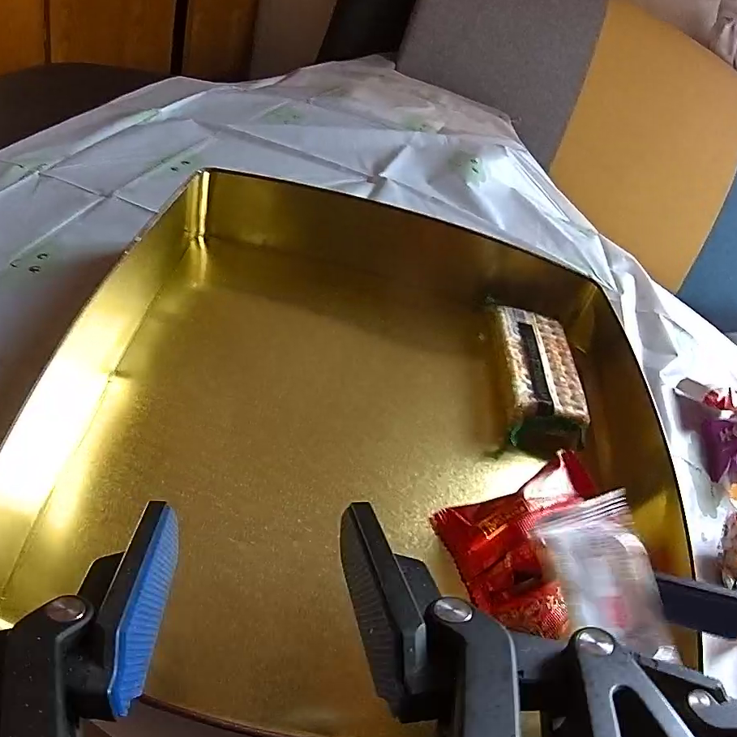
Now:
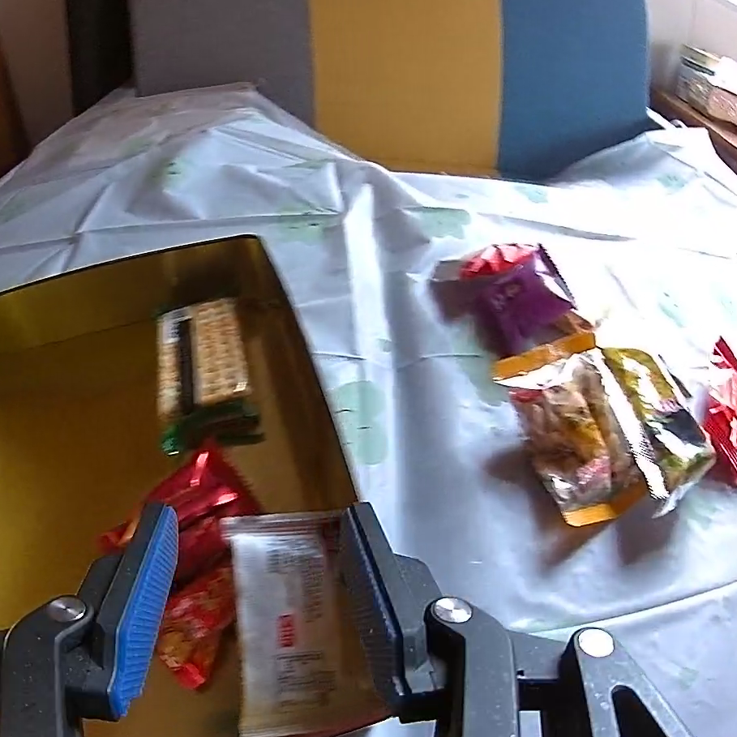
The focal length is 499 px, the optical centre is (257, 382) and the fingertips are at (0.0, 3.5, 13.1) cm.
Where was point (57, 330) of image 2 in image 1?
[373, 260]
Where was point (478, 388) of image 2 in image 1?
[698, 496]
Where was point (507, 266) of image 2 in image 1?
[734, 409]
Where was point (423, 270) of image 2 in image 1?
[670, 377]
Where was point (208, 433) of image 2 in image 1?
[546, 441]
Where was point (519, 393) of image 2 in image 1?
out of view
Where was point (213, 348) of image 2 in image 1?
[555, 364]
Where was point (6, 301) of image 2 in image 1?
[342, 202]
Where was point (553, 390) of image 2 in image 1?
out of view
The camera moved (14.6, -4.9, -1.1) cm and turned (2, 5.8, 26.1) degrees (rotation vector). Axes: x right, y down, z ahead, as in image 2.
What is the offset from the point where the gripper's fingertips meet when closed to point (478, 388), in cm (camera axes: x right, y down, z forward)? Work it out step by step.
In image 1: (698, 496)
Lens distortion: too large to triangulate
Depth by eye: about 26.5 cm
Right of the camera: about 12.6 cm
Down from the camera: about 0.4 cm
From the fingertips = (right, down, depth) - fingertips = (12.6, 0.4, 26.5) - (0.0, 3.5, 13.1) = (12.6, -3.1, 13.4) cm
Between the fingers? no
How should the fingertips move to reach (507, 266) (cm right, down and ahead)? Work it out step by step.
In image 1: (734, 409)
Lens distortion: too large to triangulate
Depth by eye: about 30.1 cm
Right of the camera: about 16.9 cm
Down from the camera: about -7.8 cm
From the fingertips = (right, down, depth) - fingertips = (16.9, -7.8, 30.1) - (0.0, 3.5, 13.1) = (16.9, -11.3, 17.0) cm
Between the fingers? no
